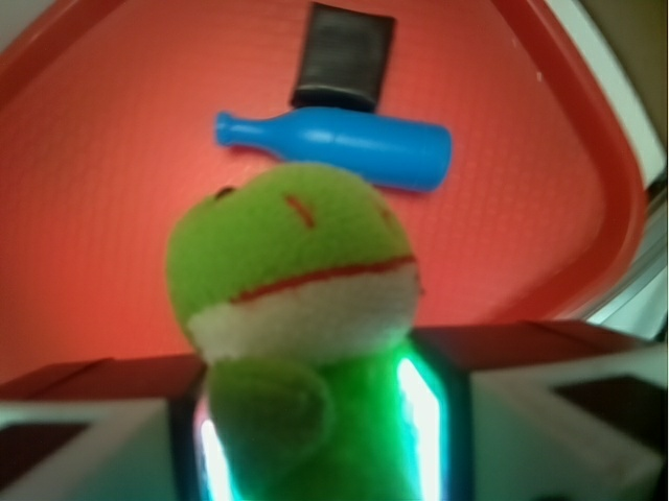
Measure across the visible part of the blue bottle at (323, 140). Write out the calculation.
Real span ≈ 10.9 cm
Edge pixels: (217, 122), (450, 162)
Apparent span = sqrt((450 - 217)^2 + (162 - 122)^2) = 236 px
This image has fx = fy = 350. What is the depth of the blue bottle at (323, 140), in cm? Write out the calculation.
Depth = focal length * real span / apparent span = 350 * 10.9 / 236 = 16.2 cm
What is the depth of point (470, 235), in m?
0.192
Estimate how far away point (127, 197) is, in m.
0.185
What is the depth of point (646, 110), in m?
0.187
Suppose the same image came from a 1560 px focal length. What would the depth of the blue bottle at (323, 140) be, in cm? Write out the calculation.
Depth = focal length * real span / apparent span = 1560 * 10.9 / 236 = 72.1 cm
